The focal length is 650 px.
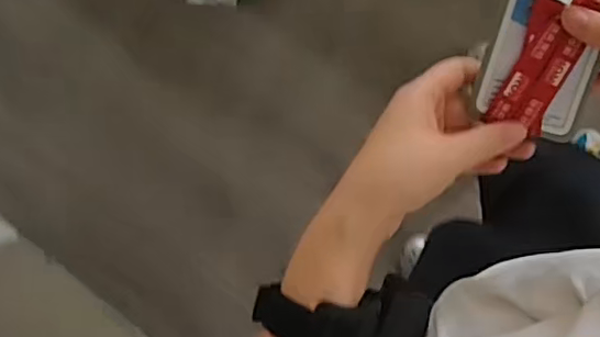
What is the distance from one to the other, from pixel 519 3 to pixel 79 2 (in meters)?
1.288

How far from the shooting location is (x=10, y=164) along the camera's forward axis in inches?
59.20

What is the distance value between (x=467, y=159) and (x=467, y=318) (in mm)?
112

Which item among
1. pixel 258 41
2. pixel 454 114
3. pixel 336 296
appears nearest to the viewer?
pixel 336 296

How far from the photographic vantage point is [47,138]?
4.900 ft

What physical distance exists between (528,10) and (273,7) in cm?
105.0

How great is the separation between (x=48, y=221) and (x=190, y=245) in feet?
1.041

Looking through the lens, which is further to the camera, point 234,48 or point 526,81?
point 234,48

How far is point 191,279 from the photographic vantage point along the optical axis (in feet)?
4.832

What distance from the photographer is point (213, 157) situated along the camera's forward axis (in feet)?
4.740

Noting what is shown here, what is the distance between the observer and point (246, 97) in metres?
1.416

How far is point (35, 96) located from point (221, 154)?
0.447m

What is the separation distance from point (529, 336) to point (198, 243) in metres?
1.144

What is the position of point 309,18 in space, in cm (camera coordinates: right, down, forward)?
(2.1, -32.4, 138.1)

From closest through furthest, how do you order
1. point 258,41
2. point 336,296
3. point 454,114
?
1. point 336,296
2. point 454,114
3. point 258,41

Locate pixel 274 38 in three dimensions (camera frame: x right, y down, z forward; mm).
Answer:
(-54, -279, 1389)

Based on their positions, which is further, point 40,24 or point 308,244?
point 40,24

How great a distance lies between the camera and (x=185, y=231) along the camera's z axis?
1.473 meters

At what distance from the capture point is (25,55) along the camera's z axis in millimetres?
1504

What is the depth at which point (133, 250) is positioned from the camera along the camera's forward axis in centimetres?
148.5

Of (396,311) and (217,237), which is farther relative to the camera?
(217,237)

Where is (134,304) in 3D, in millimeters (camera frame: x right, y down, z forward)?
(-369, 305, 1510)

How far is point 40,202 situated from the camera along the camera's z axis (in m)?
1.494
